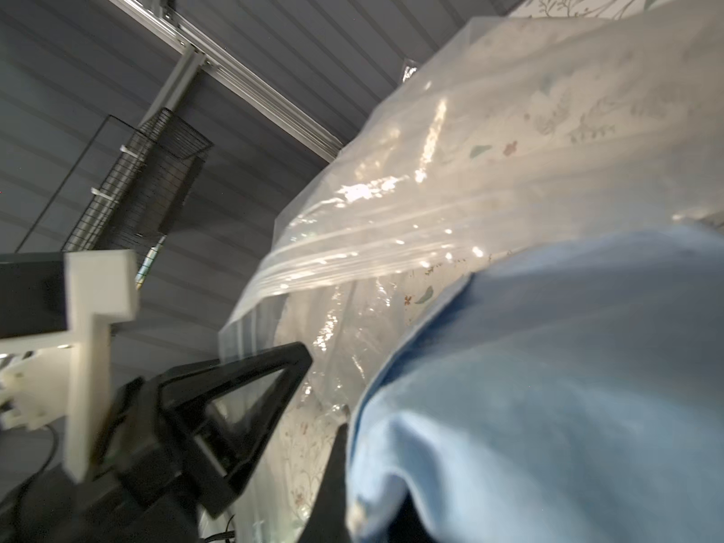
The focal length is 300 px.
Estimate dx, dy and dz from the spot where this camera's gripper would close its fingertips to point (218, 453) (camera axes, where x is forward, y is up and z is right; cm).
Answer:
(5.2, -3.2, -7.2)

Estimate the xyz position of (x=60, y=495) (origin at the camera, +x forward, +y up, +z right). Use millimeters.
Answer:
(120, -79, -114)

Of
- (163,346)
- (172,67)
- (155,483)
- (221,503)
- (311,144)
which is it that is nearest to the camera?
(155,483)

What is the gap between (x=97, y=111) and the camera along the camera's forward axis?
1.855 feet

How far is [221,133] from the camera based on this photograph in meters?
0.681

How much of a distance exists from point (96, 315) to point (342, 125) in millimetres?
731

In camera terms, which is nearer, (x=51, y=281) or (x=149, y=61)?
(x=51, y=281)

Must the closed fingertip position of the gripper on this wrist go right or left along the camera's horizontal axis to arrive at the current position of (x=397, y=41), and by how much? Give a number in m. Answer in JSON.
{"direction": "right", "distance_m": 0.061}

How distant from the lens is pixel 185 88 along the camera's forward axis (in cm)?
64.3

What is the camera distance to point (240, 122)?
2.319ft

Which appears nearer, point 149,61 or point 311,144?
point 149,61

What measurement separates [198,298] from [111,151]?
0.971ft

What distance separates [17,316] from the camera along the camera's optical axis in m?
0.115

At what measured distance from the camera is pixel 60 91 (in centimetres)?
54.1

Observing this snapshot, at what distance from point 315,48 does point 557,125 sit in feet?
1.710

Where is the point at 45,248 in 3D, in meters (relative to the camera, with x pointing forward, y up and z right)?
(0.513, 0.035, -0.520)

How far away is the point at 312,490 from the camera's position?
356mm

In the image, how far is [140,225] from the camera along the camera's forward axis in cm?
55.2

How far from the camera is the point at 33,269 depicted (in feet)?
0.377

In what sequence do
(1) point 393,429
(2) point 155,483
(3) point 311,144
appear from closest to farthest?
(1) point 393,429 → (2) point 155,483 → (3) point 311,144

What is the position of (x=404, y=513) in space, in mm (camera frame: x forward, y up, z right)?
(61, -45, 9)

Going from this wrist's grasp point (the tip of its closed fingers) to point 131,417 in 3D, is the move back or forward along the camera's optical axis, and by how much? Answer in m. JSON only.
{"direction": "forward", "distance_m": 0.035}

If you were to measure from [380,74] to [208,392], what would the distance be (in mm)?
631

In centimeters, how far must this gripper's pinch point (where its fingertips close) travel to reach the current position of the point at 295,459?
37.1

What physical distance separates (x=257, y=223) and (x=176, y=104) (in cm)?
27.0

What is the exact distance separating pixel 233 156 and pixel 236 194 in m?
0.081
